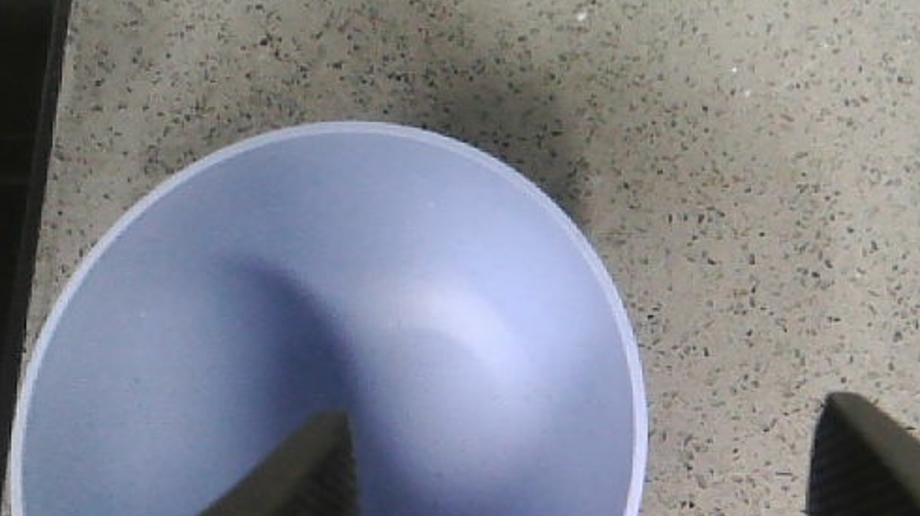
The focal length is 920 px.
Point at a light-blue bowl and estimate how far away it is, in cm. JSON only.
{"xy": [376, 271], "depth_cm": 27.5}
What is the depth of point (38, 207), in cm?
30.8
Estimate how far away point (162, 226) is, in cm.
23.0
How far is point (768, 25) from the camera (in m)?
0.31
